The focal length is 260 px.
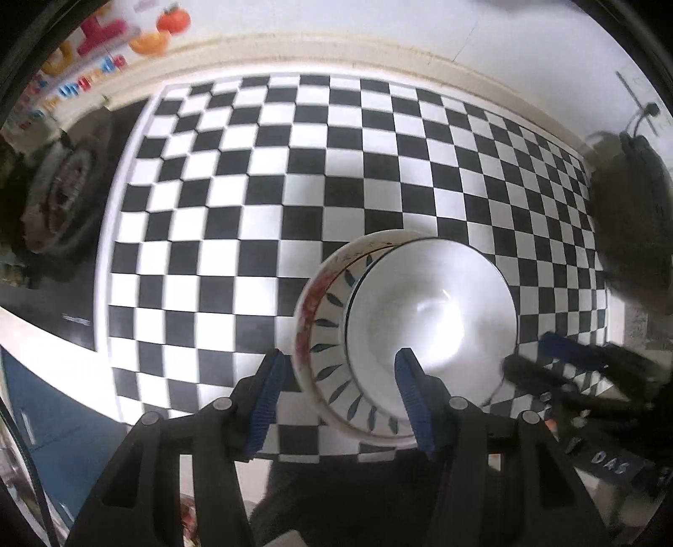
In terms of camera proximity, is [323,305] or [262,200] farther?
[262,200]

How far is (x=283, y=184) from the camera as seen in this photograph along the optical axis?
0.845 ft

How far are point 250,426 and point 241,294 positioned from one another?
19.1 cm

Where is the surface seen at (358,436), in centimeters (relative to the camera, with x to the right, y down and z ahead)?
(1.8, 13.5, 20.0)

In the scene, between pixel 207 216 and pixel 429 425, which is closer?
pixel 429 425

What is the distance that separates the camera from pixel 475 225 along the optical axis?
0.276 meters

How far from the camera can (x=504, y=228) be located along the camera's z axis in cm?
28.1

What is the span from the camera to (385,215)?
0.870ft

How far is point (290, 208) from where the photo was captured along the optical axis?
256 millimetres

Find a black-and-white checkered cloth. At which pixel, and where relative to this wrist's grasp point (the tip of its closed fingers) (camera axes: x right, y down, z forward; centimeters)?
[294, 189], offset (-4.7, -13.8, 12.8)

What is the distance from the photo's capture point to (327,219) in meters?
0.259

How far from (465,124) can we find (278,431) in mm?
470

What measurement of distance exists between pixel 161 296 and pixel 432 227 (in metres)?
0.312

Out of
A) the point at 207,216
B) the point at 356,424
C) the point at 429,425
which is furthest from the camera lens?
the point at 207,216

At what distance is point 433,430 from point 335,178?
0.845 feet

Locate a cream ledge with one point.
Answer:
[336,49]

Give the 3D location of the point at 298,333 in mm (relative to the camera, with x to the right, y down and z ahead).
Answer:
(-33, 38, 205)

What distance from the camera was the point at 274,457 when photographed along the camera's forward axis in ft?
0.750

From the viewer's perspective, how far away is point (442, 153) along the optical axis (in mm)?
281
